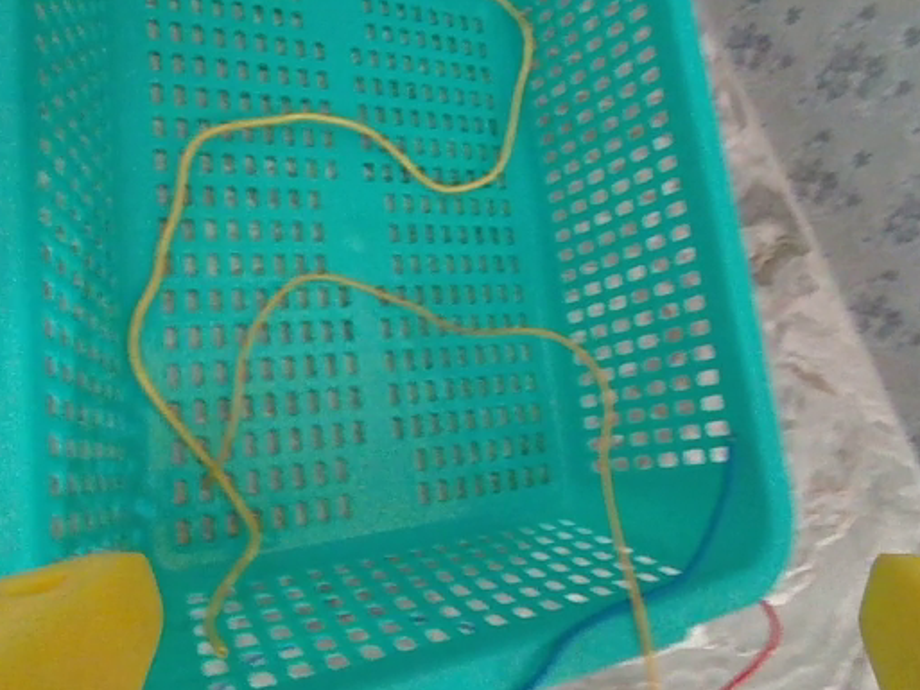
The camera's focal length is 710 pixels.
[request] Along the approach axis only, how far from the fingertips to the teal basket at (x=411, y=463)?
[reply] 18.7 centimetres.
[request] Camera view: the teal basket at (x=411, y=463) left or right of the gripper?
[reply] Left.
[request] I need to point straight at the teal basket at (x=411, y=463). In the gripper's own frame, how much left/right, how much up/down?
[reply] Left: 4.2 centimetres, down: 11.7 centimetres.
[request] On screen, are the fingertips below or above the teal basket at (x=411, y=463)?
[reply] Below.
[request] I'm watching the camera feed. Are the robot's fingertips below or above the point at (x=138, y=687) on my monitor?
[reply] Above.
